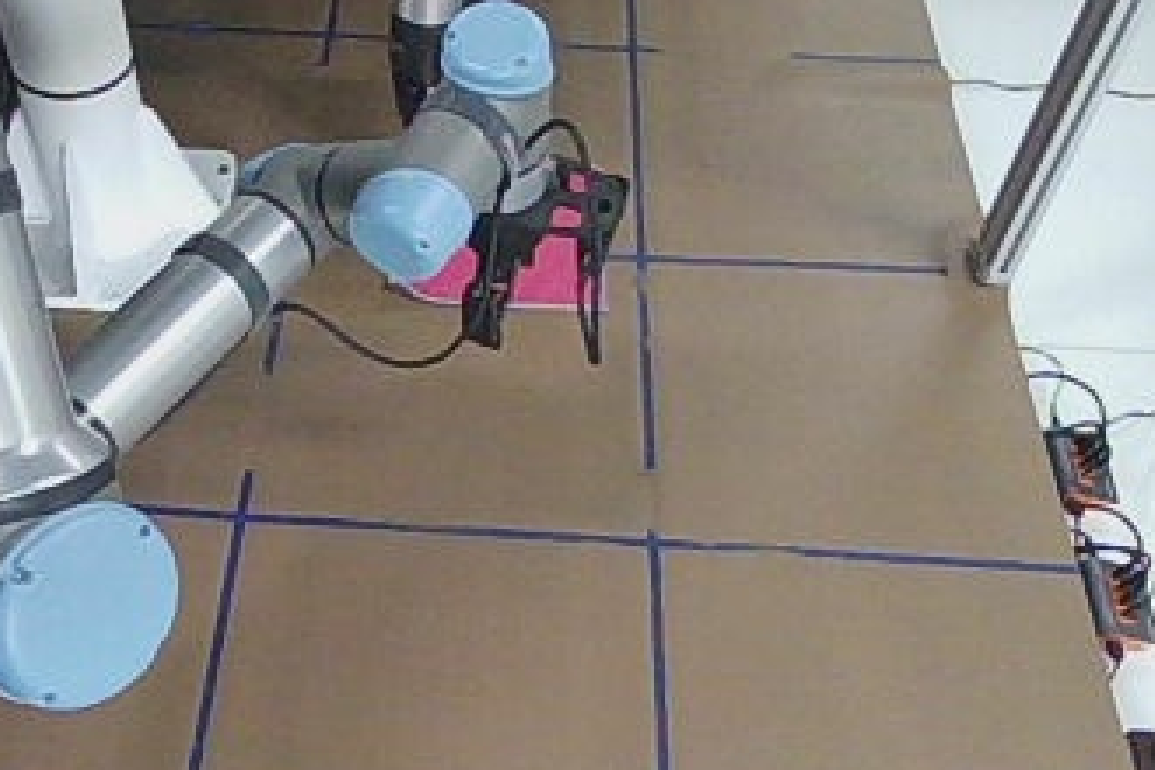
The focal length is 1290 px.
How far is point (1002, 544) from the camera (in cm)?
123.9
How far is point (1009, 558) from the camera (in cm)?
122.9
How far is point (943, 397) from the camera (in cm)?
134.9
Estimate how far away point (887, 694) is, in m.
1.145
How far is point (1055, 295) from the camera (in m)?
1.578
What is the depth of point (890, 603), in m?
1.196
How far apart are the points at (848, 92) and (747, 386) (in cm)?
54.0
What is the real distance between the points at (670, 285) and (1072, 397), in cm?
47.6
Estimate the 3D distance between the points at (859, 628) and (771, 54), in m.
0.891
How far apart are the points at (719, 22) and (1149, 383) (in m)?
0.720
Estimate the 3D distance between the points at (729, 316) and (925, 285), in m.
0.234
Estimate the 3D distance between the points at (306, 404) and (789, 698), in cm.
56.2
